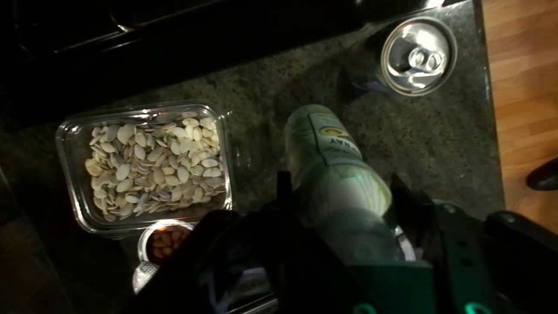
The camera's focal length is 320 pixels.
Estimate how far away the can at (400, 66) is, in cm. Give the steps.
Physical size ≈ 5.1 cm
Endpoints: (400, 21), (400, 93)
Size in pixels = 93 − 21 = 72 px
Depth = focal length × physical size / size in pixels = 320 × 5.1 / 72 = 22.7 cm
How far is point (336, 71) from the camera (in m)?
0.386
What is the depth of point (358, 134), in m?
0.404
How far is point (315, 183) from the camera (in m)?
0.145
